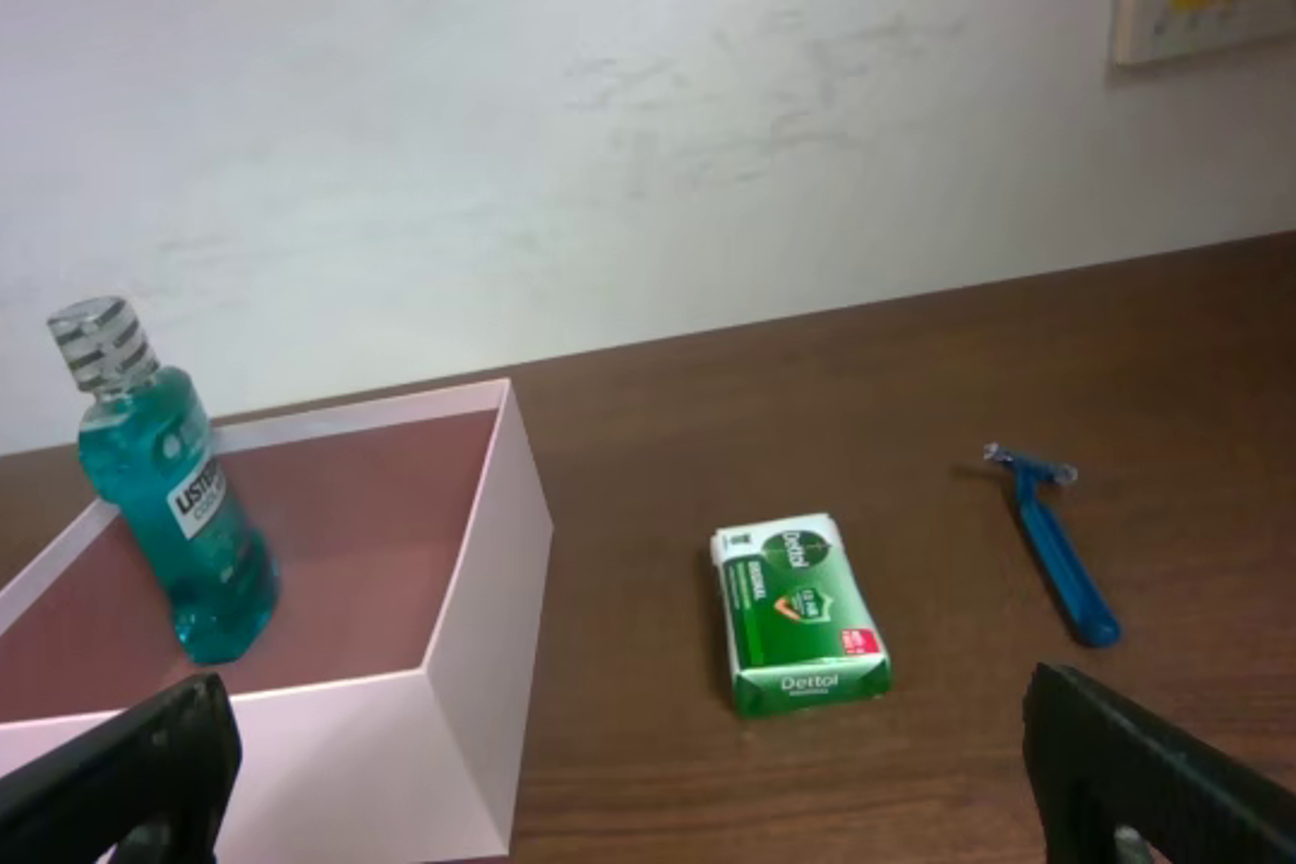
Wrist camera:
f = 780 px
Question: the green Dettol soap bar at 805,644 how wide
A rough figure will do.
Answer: 5 cm

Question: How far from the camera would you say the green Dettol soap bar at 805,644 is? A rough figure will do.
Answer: 29 cm

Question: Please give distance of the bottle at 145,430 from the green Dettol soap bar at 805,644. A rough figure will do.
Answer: 28 cm

